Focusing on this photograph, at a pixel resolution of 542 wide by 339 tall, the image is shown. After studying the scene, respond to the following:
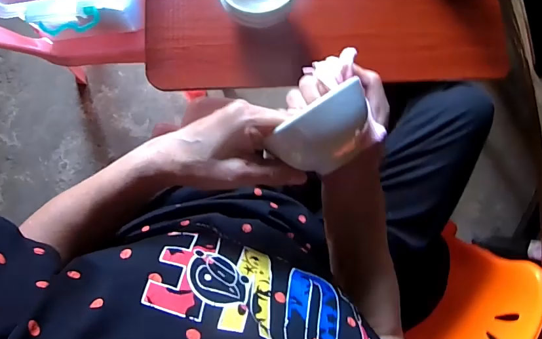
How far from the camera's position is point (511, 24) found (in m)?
0.635

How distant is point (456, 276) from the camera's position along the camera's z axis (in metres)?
0.796

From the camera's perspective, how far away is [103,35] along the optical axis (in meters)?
0.636

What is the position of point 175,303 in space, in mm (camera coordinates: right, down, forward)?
(-63, 93, 259)

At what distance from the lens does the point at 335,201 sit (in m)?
0.389

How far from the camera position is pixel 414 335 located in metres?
0.811

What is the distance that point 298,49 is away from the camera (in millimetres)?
535

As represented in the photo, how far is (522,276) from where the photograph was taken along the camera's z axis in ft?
2.281

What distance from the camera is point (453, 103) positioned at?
0.541 metres

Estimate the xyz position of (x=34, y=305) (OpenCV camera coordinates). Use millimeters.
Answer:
(-146, 93, 214)

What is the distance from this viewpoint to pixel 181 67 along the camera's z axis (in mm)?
524

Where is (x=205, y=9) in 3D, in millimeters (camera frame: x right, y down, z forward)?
(-91, -223, 530)
